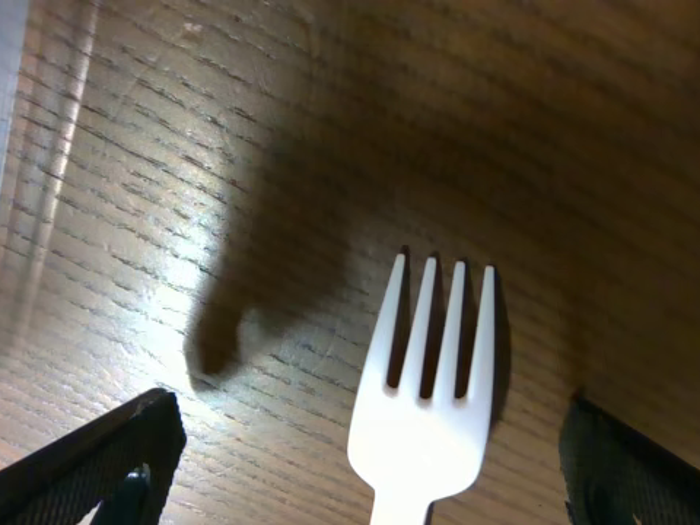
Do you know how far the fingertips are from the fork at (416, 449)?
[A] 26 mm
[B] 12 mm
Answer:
[B]
